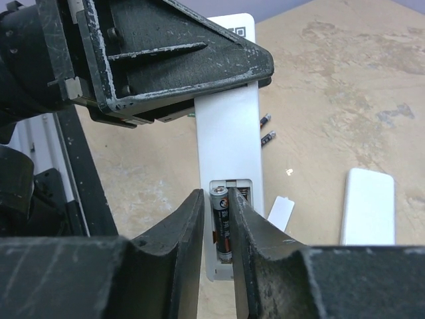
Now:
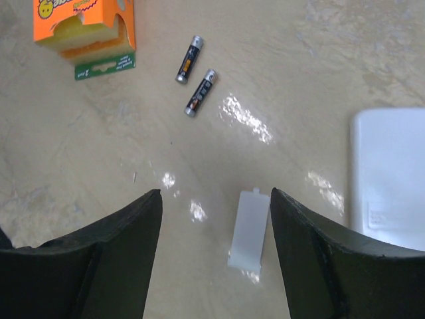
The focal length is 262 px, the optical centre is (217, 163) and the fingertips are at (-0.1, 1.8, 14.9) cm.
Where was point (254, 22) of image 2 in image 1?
[301, 117]
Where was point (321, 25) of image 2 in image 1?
[336, 128]
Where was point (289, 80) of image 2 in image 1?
[315, 148]
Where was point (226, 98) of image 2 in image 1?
[278, 148]
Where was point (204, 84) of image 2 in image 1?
[267, 136]
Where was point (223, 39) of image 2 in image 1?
[282, 120]
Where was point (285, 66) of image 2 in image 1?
[314, 141]
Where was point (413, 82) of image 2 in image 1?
[382, 165]
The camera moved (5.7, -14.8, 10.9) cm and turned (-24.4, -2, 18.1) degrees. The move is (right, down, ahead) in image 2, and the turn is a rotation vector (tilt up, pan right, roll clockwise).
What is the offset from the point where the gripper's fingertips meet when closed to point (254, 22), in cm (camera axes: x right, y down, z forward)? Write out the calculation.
Match in image 1: (301, 117)
Lens distortion: small
Corrected for the turn = (301, 117) rotated by (24.4, 2, -18.1) degrees = (288, -50)
Shift in y = -50 − 22 = -72 px
Pixels from centre = -50 − 163 = -213 px
Depth = (focal length × move down − pixels from centre × move ahead) / shift = (262 × (-14.8) − (-213) × 10.9) / (-72) = (-3877.6 − (-2321.7)) / (-72) = -1555.9 / (-72) = 21.6 cm
Right of the camera = (x − centre x) × depth / focal length = (254 − 217) × 21.6 / 262 = 3.1 cm
Down from the camera = (y − centre y) × depth / focal length = (22 − 163) × 21.6 / 262 = -11.6 cm
Offset = (right, down, depth) − fingertips = (3.1, -11.6, 21.6) − (-0.1, 1.8, 14.9) = (3.2, -13.4, 6.7) cm
If I closed now, would that point be between the fingertips? no
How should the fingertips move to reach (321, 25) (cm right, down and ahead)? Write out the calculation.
Match in image 1: (336, 128)
Lens distortion: small
Corrected for the turn = (336, 128) rotated by (24.4, 2, -18.1) degrees = (333, -50)
Shift in y = -50 − 25 = -75 px
Pixels from centre = -50 − 163 = -213 px
Depth = (focal length × move down − pixels from centre × move ahead) / shift = (262 × (-14.8) − (-213) × 10.9) / (-75) = (-3877.6 − (-2321.7)) / (-75) = -1555.9 / (-75) = 20.7 cm
Right of the camera = (x − centre x) × depth / focal length = (321 − 217) × 20.7 / 262 = 8.2 cm
Down from the camera = (y − centre y) × depth / focal length = (25 − 163) × 20.7 / 262 = -10.9 cm
Offset = (right, down, depth) − fingertips = (8.2, -10.9, 20.7) − (-0.1, 1.8, 14.9) = (8.3, -12.7, 5.8) cm
If I closed now, would that point be between the fingertips? no
